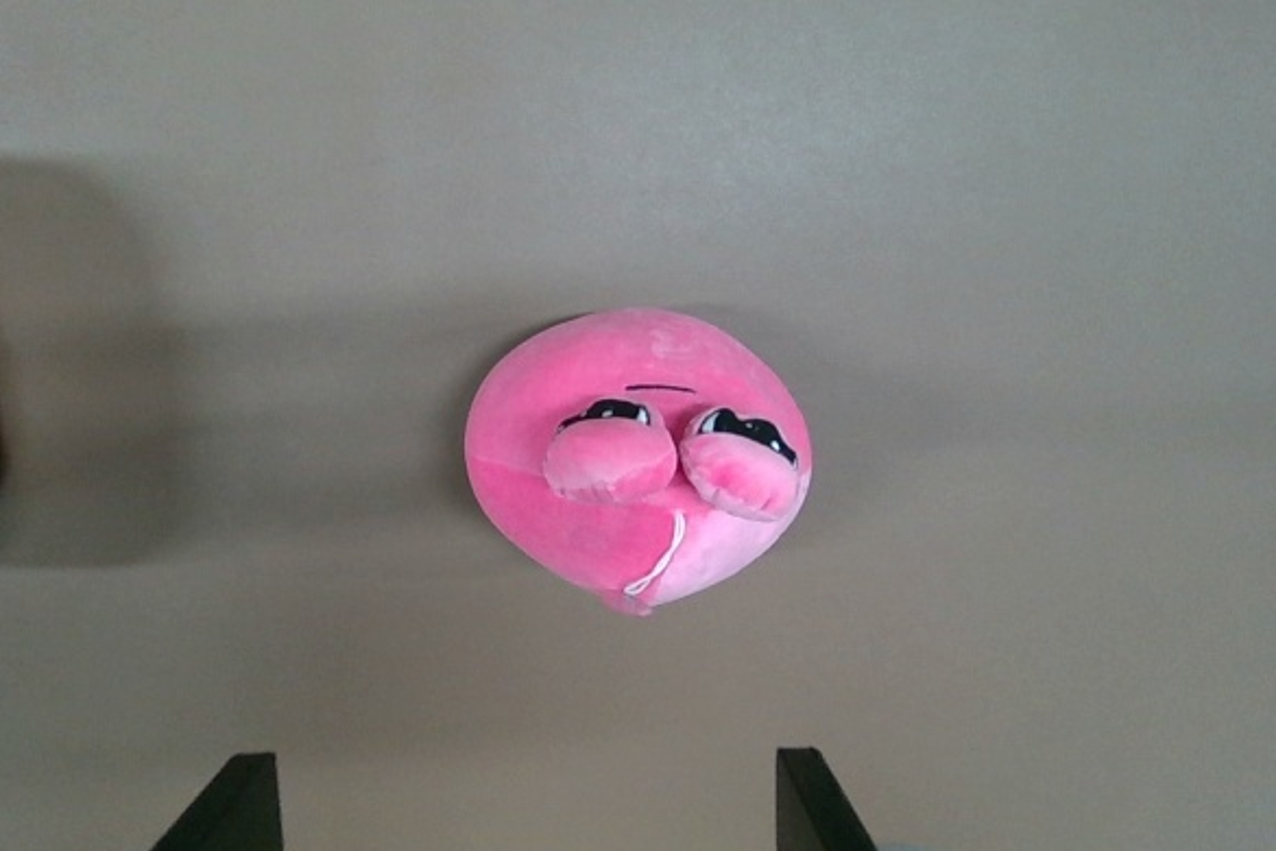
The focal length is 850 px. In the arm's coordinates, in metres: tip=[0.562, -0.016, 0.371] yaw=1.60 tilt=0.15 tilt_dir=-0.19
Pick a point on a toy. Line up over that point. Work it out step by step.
Toy: pixel (638, 452)
Where the gripper would land: (567, 479)
Gap right in the image ≈ 0.028 m
Gap up in the image ≈ 0.014 m
Image right, in the arm's axes = (cos(yaw), sin(yaw)) = (cos(1.60), sin(1.60)) = (-0.029, 1.000)
Image up, in the arm's axes = (-sin(yaw), cos(yaw)) = (-1.000, -0.029)
Move = gap right * image right + gap up * image up = 0.028 * (-0.029, 1.000) + 0.014 * (-1.000, -0.029) = (-0.015, 0.028) m
Goal = tip + move = (0.562, -0.016) + (-0.015, 0.028) = (0.547, 0.012) m
Length of the move = sqrt((-0.015)^2 + 0.028^2) = 0.032 m
Lined up already (within 0.02 m)? 0.032 >= 0.02, so no
